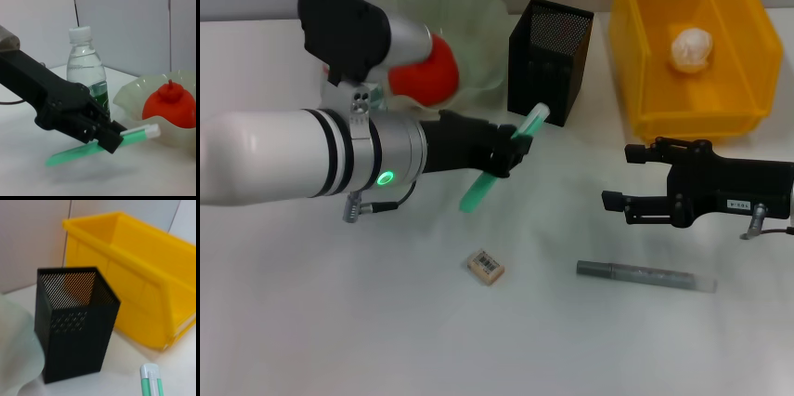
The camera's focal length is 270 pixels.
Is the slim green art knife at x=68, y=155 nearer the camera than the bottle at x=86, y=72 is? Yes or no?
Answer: yes
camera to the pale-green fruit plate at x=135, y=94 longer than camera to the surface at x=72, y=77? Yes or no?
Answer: yes
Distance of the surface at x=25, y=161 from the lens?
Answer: about 0.41 m
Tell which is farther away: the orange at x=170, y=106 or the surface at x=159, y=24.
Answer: the surface at x=159, y=24
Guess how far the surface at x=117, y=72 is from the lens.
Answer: about 0.77 m
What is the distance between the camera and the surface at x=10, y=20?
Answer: about 0.79 m
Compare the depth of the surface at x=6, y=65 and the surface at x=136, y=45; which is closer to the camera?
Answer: the surface at x=6, y=65
